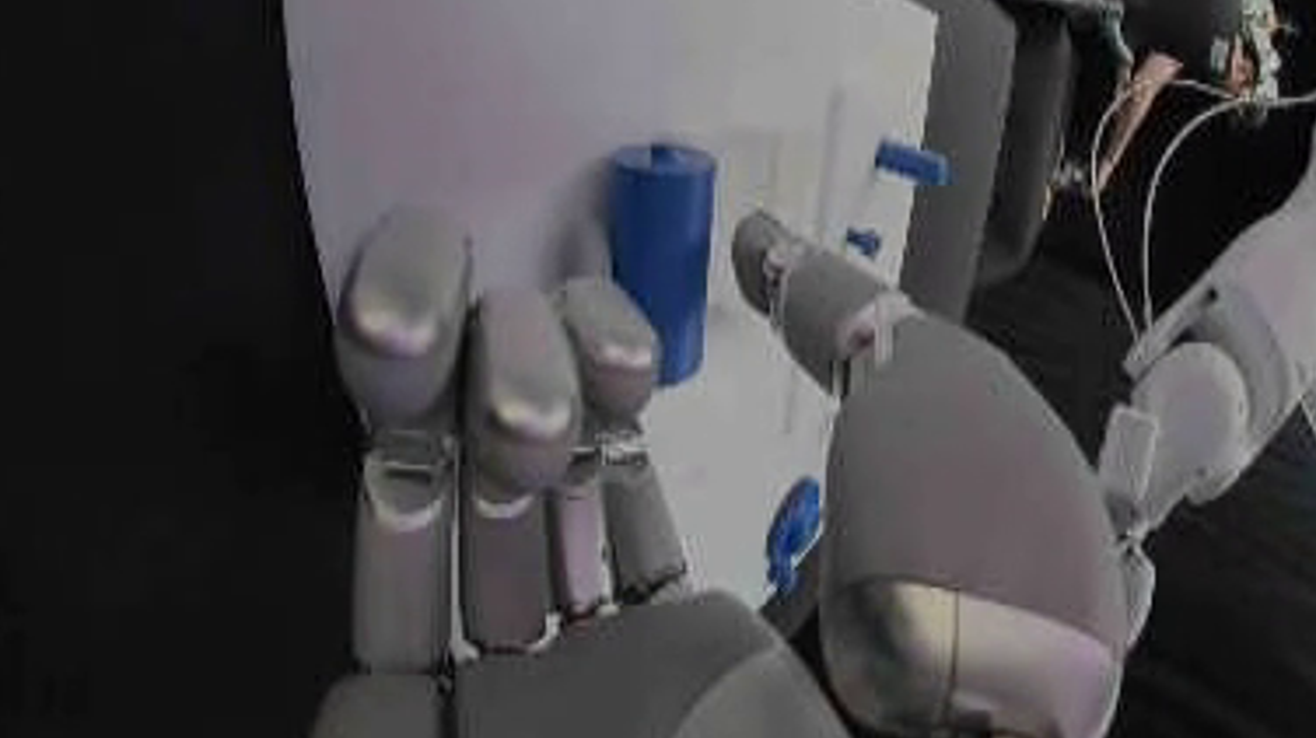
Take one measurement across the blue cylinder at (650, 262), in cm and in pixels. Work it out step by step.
True size ≈ 2.8 cm
Opposite edges: (613, 260), (704, 266)
Size in pixels = √((704 - 613)² + (266 - 260)²) = 91 px
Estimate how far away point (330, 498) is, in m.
0.110
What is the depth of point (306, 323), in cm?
9.5
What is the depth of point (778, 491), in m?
0.314
